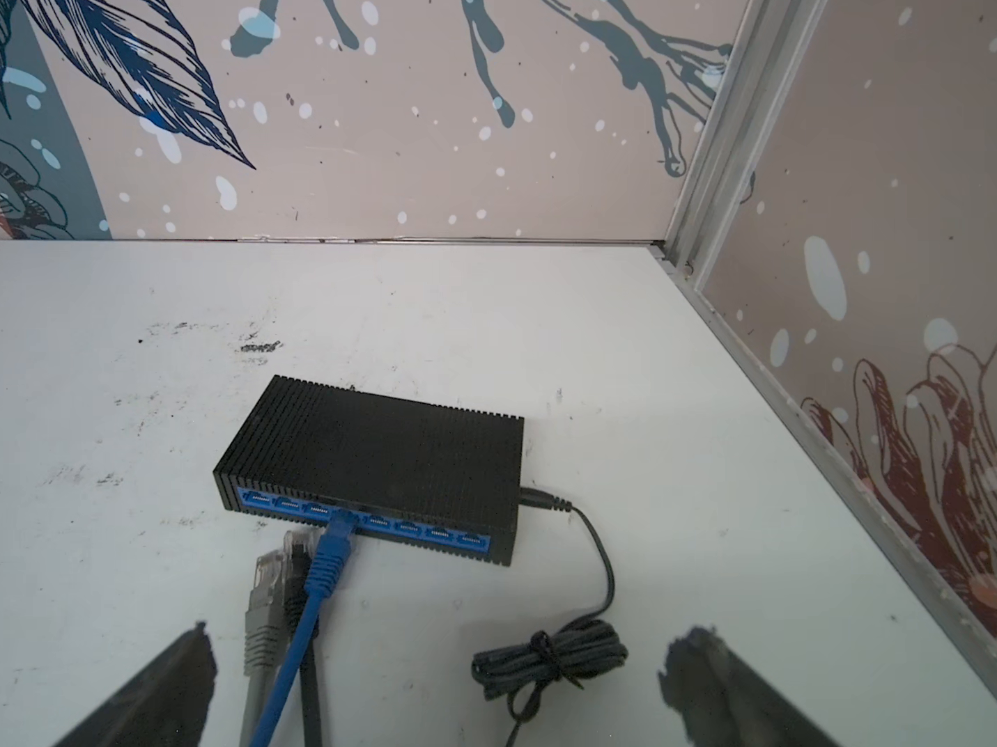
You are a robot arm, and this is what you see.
* **fingertip advance needed to reach the coiled black power lead at <547, 656>:** 49 millimetres
* **gripper approach distance the grey plug at <263, 587>:** 75 millimetres
* **the coiled black power lead at <547, 656> lateral position vs fingertips:** 38 millimetres to the right
* **Euclidean distance to the black plug at <297, 548> from fingertips:** 132 millimetres
* **fingers to the black switch at <373, 464> forward along the approach axis:** 121 millimetres
* **distance from fingertips to the blue plug at <336, 537>:** 119 millimetres
